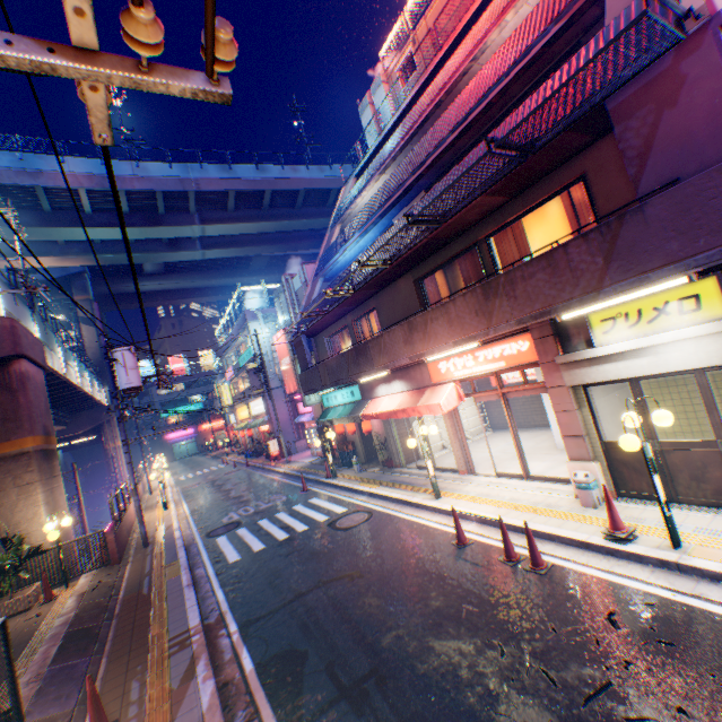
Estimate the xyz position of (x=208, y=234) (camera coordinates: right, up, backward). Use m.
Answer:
(-15.63, 12.96, -36.94)

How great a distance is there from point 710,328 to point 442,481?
8431mm

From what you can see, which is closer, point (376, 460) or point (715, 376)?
point (715, 376)

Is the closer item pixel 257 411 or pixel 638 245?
pixel 638 245

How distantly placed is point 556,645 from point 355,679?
2.80 metres

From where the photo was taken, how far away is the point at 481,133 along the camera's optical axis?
1128 cm

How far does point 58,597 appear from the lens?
1036 cm

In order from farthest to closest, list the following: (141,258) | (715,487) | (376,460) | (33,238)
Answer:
1. (141,258)
2. (33,238)
3. (376,460)
4. (715,487)

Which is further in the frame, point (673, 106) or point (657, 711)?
point (673, 106)

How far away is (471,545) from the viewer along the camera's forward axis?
8.01m

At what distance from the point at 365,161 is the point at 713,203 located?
63.8ft

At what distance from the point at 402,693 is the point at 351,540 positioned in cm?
535

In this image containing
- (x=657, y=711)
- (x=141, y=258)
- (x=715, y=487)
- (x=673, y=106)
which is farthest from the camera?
(x=141, y=258)

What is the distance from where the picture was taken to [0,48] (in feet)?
4.28

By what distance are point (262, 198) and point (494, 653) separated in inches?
1534

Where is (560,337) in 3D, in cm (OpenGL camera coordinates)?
(456, 54, -826)

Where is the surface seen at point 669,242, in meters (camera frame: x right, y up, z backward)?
(4.66, 1.80, -5.47)

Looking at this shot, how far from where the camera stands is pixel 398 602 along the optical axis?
6.65 m

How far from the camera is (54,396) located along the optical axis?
27255 millimetres

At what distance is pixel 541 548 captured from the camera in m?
7.14

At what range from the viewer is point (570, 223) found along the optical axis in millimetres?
8199

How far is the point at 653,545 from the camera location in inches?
237

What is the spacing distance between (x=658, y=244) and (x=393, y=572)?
7725 mm
